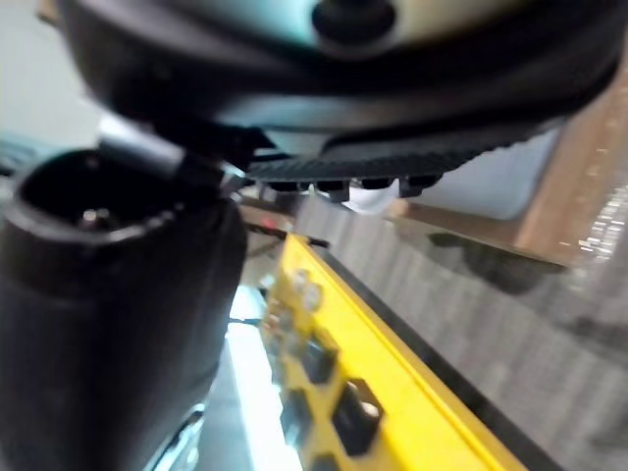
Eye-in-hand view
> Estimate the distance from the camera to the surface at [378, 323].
0.714 m.
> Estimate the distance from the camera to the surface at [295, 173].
0.074 m.
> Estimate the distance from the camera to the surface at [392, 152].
0.062 m.
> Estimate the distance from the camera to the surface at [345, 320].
0.759 m.
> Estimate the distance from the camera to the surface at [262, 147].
0.060 m.
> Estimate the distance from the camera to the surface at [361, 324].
0.711 m.
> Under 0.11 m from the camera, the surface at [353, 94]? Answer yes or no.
Yes.
